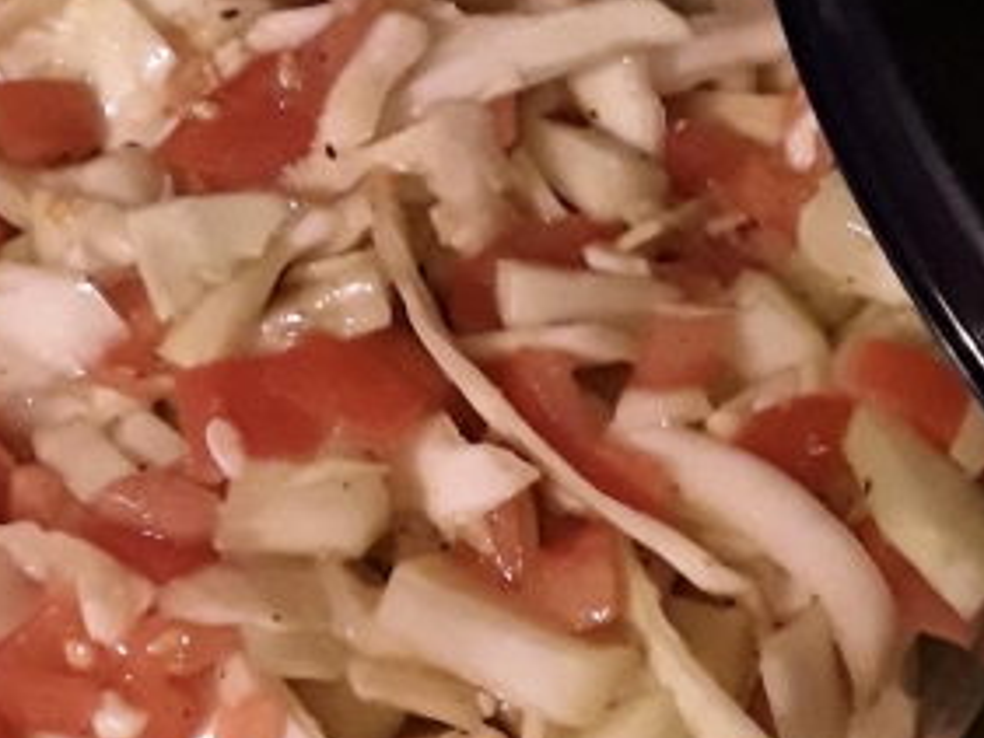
**How long is the diced tomato near 313,396 in reality? Measure in inches. Just the number.**
1.1

